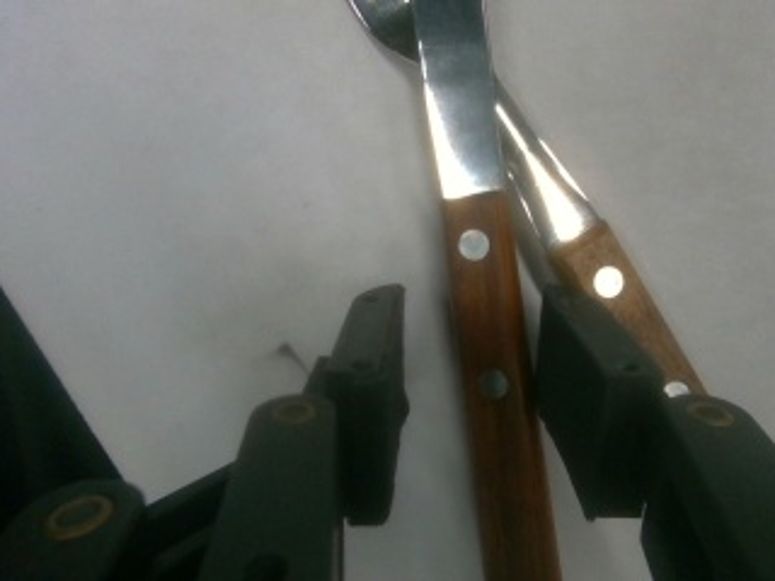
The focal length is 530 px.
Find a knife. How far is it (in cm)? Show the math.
Position in the image: (509, 480)
Edge pixels: (452, 294), (519, 285)
Size in the image = sqrt((519 - 452)**2 + (294 - 285)**2) = 68 px
Actual size ~ 1.3 cm
Depth = focal length * actual size / size in the image = 530 * 1.3 / 68 = 10.1 cm
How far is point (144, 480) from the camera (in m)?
0.12
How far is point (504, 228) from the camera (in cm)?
10.3
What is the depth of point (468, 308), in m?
0.10
